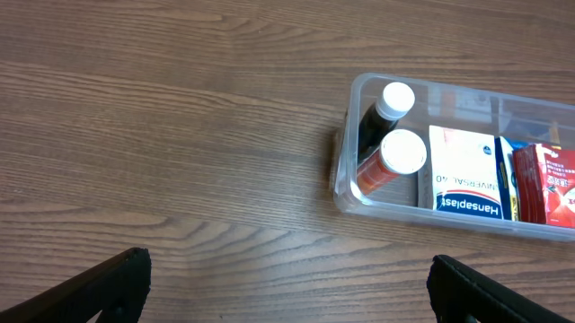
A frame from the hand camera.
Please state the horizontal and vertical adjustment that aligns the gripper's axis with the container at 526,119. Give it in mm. Right by 255 mm and down by 23 mm.
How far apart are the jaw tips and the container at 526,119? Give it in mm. 344 mm.
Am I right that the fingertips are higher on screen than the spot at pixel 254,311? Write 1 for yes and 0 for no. 1.
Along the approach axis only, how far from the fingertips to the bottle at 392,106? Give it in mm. 180 mm.
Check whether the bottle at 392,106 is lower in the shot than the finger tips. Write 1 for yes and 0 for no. 0.
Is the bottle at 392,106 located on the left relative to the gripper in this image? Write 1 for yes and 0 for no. 0
